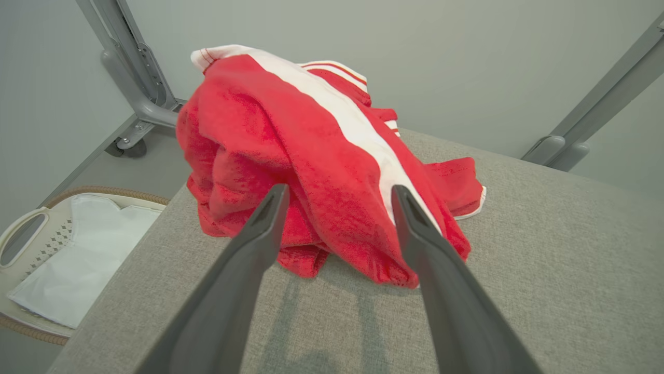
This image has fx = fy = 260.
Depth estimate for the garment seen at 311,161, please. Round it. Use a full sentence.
Along the camera's viewing axis, the garment seen at 311,161 is 12 cm out.
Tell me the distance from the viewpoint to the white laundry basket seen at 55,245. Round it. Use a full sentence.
The estimated depth of the white laundry basket seen at 55,245 from the camera is 45 cm.
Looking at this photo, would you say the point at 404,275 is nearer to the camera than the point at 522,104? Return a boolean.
True
